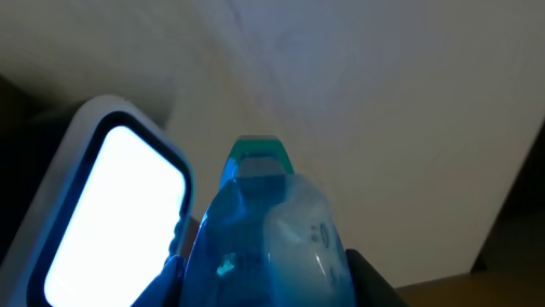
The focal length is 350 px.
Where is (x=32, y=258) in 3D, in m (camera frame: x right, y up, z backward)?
(-0.075, -0.033, -0.105)

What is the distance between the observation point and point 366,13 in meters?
0.20

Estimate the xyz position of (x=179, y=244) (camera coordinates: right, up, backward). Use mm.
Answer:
(-46, -46, -173)

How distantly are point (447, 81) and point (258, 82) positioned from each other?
0.14 meters

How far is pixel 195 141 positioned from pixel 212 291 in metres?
0.19

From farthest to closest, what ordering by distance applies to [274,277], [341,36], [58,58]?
[341,36] → [58,58] → [274,277]

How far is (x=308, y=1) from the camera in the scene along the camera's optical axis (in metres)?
0.18

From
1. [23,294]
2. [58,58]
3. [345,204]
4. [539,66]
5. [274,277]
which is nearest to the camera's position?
[274,277]

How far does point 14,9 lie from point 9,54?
0.03 m

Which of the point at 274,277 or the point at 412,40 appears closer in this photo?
the point at 274,277

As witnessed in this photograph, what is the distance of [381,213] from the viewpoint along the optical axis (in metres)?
0.43

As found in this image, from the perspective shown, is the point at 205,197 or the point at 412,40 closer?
the point at 412,40

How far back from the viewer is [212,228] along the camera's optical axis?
80 mm

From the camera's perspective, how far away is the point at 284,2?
0.18m

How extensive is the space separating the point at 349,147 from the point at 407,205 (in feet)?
0.56

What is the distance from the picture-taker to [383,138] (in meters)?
0.30

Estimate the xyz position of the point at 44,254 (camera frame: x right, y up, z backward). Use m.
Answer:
(-0.073, -0.032, -0.108)

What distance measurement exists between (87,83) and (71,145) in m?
0.09

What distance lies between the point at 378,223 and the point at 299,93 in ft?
0.91

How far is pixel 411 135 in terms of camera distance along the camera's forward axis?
306 mm

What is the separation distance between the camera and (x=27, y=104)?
20.5cm

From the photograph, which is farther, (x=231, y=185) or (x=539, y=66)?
(x=539, y=66)

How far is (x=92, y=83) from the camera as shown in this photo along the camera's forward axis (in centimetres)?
19.9
